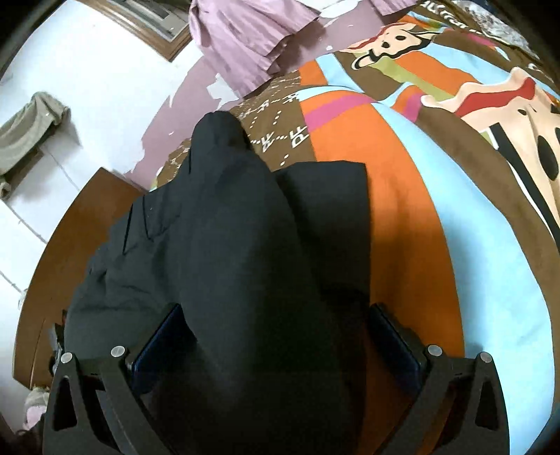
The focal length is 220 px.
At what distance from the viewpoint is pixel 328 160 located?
16.2 centimetres

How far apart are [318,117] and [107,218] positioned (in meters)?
1.333

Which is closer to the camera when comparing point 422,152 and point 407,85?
point 422,152

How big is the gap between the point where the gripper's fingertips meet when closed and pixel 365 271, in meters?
0.056

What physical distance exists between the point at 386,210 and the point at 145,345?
0.139 metres

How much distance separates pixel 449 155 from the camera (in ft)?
0.348

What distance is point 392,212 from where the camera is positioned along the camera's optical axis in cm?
10.8

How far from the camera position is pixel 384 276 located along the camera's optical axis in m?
0.101

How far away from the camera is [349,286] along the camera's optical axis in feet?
0.362

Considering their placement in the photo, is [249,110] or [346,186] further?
[249,110]

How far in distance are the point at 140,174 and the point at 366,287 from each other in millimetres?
1552

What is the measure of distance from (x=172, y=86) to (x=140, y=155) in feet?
1.712

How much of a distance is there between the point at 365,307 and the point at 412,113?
22.1 cm

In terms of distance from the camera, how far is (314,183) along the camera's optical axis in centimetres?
13.6

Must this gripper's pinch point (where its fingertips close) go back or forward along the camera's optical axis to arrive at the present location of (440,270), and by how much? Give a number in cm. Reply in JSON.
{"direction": "back", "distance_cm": 4.9}

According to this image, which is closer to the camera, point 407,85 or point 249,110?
point 407,85

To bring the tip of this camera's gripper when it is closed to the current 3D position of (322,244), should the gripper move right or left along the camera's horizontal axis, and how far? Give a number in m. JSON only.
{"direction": "right", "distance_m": 0.026}

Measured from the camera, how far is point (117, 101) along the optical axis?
0.754 m

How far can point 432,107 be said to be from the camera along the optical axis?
145 millimetres

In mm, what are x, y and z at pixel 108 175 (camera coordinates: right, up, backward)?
(-1124, 463, -1066)

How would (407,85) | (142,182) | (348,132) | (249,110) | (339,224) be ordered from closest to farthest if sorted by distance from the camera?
(339,224), (348,132), (407,85), (249,110), (142,182)

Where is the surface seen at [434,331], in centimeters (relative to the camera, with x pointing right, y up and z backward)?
(7.2, -3.9, -7.2)

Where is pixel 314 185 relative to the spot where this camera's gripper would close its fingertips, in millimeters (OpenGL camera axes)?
(24, 75, -6)

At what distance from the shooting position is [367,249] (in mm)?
114

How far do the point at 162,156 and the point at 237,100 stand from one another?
58.7 centimetres

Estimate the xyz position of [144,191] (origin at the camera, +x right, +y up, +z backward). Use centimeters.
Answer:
(-92.4, 36.8, -127.2)

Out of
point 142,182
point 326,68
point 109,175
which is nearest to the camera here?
point 326,68
